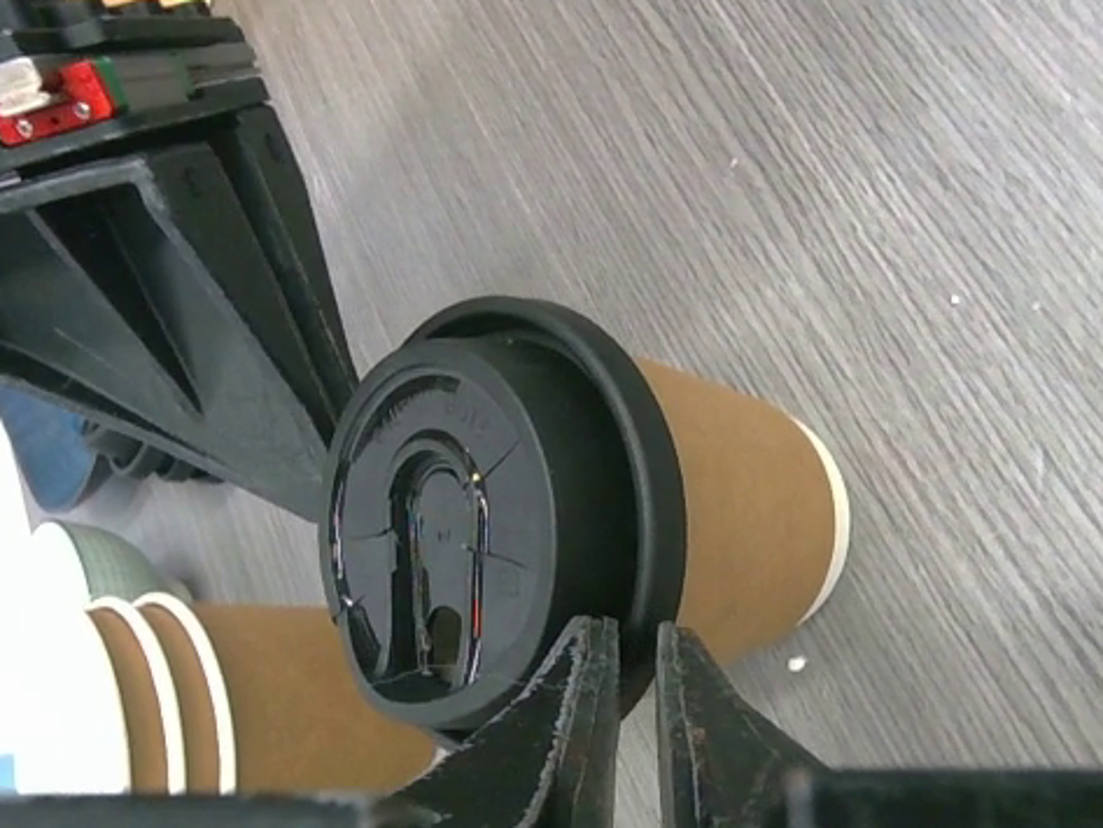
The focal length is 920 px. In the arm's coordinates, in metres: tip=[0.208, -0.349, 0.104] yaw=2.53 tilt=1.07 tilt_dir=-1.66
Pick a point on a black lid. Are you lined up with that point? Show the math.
Black lid: pixel (507, 502)
Going straight down, the gripper lands at: (900, 603)
Gap right in the picture ≈ -0.013 m
Gap up in the picture ≈ 0.022 m
Picture right, in the arm's axes = (cos(yaw), sin(yaw)) = (cos(2.53), sin(2.53)) = (-0.819, 0.574)
Picture up, in the arm's axes = (-sin(yaw), cos(yaw)) = (-0.574, -0.819)
Move = gap right · picture right + gap up · picture up = -0.013 · (-0.819, 0.574) + 0.022 · (-0.574, -0.819) = (-0.002, -0.025) m
Goal = tip + move = (0.208, -0.349) + (-0.002, -0.025) = (0.206, -0.374) m
Distance to move = √((-0.002)² + (-0.025)²) = 0.025 m
Lined up (within 0.02 m)? 0.025 ≥ 0.02, so no
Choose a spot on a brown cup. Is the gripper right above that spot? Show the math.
Brown cup: pixel (311, 735)
Going straight down, the gripper lands at: (900, 603)
Gap right in the picture ≈ -0.156 m
Gap up in the picture ≈ -0.044 m
Picture right, in the arm's axes = (cos(yaw), sin(yaw)) = (cos(2.53), sin(2.53)) = (-0.819, 0.574)
Picture up, in the arm's axes = (-sin(yaw), cos(yaw)) = (-0.574, -0.819)
Move = gap right · picture right + gap up · picture up = -0.156 · (-0.819, 0.574) + (-0.044) · (-0.574, -0.819) = (0.153, -0.054) m
Goal = tip + move = (0.208, -0.349) + (0.153, -0.054) = (0.361, -0.403) m
Distance to move = √(0.153² + (-0.054)²) = 0.162 m
Lined up (within 0.02 m)? 0.162 ≥ 0.02, so no
